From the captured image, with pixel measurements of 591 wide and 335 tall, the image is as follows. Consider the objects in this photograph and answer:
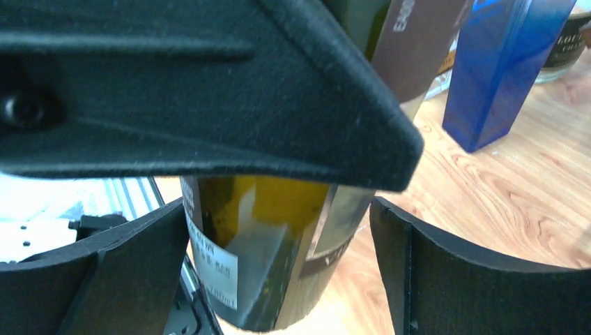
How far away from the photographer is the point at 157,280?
10.9cm

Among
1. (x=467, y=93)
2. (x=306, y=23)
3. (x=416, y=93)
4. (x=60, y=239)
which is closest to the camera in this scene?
(x=306, y=23)

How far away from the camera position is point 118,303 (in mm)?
86

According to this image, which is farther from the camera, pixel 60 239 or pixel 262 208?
pixel 60 239

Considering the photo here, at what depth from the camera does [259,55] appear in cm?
4.3

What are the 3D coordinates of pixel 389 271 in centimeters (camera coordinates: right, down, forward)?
(3.9, 4.2, 12.0)

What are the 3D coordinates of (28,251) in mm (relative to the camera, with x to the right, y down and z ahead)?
(-247, 80, 277)

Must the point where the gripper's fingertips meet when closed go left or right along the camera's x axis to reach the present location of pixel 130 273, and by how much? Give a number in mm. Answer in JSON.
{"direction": "left", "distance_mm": 44}

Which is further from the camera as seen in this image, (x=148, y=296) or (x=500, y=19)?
(x=500, y=19)

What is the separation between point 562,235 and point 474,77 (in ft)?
0.630

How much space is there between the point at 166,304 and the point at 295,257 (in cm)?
6.0

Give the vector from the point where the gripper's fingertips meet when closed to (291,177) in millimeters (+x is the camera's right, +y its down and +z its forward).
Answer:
(6, -17, -94)

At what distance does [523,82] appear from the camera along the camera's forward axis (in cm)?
30.1

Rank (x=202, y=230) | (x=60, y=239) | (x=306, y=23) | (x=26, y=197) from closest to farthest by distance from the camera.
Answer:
(x=306, y=23) < (x=202, y=230) < (x=60, y=239) < (x=26, y=197)

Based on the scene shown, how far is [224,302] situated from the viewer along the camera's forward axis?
12.6cm

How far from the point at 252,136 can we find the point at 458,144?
16.34 inches

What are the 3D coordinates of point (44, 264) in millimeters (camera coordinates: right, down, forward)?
(-55, 22, 65)

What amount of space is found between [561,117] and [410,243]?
0.421 m

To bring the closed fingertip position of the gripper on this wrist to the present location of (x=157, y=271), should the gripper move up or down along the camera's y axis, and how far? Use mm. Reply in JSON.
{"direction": "down", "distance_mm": 20}

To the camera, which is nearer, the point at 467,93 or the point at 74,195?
the point at 467,93

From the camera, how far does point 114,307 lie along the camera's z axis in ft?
0.276

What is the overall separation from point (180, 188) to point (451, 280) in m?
0.491

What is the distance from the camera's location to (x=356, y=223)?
0.103 metres

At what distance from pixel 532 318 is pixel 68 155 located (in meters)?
0.088

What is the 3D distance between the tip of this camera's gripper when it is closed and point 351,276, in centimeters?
24.8

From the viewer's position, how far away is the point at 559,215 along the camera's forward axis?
0.325 metres

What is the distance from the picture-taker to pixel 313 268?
0.354 ft
